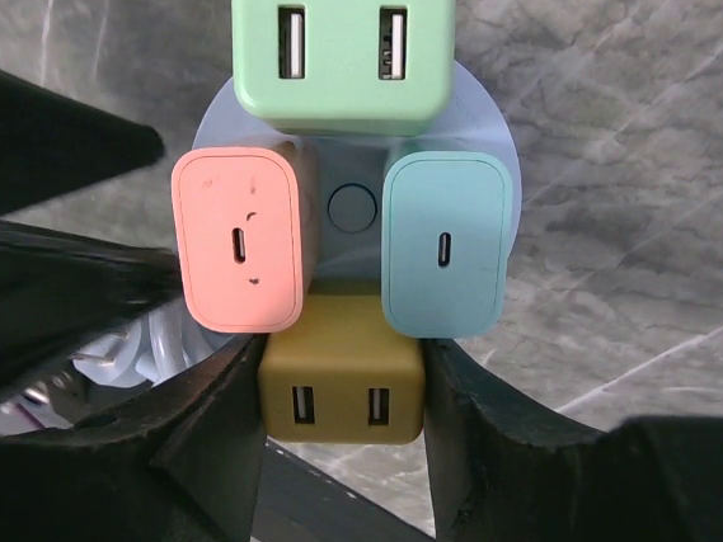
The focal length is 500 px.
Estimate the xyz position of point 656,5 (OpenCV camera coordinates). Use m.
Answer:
(0.080, -0.072, 0.134)

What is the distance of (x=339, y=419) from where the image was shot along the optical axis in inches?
4.71

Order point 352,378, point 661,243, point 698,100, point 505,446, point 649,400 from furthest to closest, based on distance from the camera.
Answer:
point 649,400 → point 661,243 → point 698,100 → point 352,378 → point 505,446

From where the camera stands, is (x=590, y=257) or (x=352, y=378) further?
(x=590, y=257)

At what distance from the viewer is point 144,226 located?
0.885 feet

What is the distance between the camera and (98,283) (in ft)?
0.393

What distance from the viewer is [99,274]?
11.9cm

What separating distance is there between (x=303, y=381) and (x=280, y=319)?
0.050 feet

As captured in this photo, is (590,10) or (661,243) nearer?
(590,10)

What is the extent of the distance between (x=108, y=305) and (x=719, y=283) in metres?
0.184

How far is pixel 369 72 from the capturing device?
0.088 metres

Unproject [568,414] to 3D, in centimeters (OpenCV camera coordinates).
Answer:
(8.8, 6.1, 21.2)

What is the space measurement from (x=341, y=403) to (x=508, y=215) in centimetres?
5.7

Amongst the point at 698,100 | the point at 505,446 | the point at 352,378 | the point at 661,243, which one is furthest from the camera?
the point at 661,243

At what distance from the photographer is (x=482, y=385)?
0.093 metres

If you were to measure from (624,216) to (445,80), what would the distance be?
0.104m

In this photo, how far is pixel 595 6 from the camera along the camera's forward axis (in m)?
0.140

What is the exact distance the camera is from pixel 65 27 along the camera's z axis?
22.6 centimetres

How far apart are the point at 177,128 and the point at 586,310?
19.0cm

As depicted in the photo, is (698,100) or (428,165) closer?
(428,165)

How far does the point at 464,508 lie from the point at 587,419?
15.6 centimetres

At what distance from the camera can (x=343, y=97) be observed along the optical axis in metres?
0.090

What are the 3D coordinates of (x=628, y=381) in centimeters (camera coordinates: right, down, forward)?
(10.4, 4.3, 19.2)
